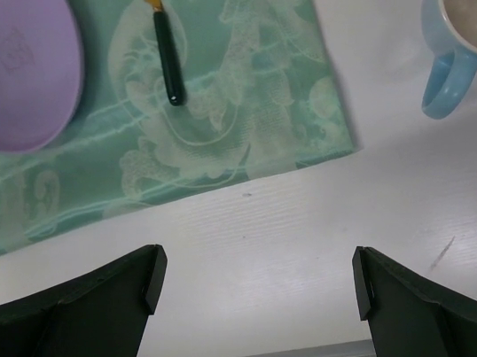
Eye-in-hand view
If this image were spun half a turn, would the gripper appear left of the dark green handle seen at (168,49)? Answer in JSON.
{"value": "yes"}
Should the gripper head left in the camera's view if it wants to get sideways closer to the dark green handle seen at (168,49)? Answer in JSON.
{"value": "yes"}
